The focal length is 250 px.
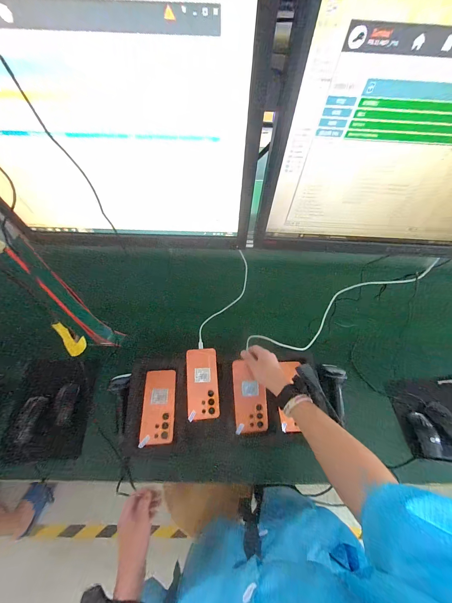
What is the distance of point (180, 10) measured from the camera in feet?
0.630

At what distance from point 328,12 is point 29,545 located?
5.645ft

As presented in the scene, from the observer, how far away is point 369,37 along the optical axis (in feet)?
0.668

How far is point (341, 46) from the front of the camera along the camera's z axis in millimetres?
209

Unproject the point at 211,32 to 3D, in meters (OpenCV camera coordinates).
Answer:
(-0.012, -0.222, 0.202)

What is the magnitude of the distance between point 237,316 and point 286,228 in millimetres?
307

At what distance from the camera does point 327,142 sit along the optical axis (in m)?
0.278

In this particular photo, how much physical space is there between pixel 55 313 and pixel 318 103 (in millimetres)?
685

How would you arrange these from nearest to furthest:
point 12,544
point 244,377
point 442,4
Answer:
point 442,4 < point 244,377 < point 12,544

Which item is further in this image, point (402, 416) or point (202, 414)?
point (402, 416)

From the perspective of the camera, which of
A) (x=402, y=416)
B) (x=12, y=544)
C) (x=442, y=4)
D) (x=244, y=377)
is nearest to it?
(x=442, y=4)

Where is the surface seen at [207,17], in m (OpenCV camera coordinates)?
(-0.014, -0.226, 0.195)

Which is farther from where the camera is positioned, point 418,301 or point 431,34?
point 418,301

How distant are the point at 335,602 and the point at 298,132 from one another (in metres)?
0.487

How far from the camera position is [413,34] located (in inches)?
7.96

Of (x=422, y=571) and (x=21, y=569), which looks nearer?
(x=422, y=571)

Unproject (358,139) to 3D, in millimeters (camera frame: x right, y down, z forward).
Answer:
(148, -181, 273)

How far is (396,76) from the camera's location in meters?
0.225

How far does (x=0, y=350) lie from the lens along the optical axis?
69.0cm

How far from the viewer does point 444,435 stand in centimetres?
65.6

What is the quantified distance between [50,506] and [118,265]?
1174 millimetres

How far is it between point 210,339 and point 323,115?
52.0 cm

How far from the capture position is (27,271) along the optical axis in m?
0.516
